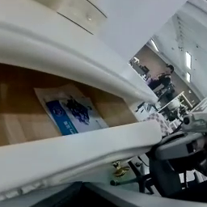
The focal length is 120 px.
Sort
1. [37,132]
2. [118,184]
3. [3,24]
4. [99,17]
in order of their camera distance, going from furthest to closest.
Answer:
1. [118,184]
2. [99,17]
3. [37,132]
4. [3,24]

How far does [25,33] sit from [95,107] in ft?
0.91

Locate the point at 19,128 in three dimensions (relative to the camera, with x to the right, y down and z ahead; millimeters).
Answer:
(-127, 36, 155)

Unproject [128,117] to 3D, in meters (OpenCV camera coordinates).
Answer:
(0.065, 0.036, 0.318)

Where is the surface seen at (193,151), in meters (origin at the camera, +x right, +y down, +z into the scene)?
(0.177, 0.084, 0.202)

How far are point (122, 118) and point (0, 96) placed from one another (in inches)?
10.98

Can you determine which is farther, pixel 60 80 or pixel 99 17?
pixel 99 17

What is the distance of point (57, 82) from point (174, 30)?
5031 mm

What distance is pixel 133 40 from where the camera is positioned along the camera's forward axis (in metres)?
0.82

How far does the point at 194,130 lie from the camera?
0.24m

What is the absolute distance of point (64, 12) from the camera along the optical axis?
320 millimetres

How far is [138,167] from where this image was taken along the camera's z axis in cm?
139.3

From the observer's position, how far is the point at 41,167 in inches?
3.25

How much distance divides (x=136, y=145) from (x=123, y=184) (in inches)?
46.78

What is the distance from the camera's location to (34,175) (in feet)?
0.26

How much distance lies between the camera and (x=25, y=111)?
18.2 centimetres

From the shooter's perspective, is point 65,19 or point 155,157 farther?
point 65,19

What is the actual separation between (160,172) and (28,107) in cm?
104.0

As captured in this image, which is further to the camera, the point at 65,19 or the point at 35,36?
the point at 65,19

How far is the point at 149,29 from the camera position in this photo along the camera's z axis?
2.658 feet

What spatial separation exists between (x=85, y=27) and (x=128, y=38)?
0.47 metres

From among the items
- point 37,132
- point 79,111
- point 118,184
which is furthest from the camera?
point 118,184

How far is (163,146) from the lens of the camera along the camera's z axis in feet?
0.72
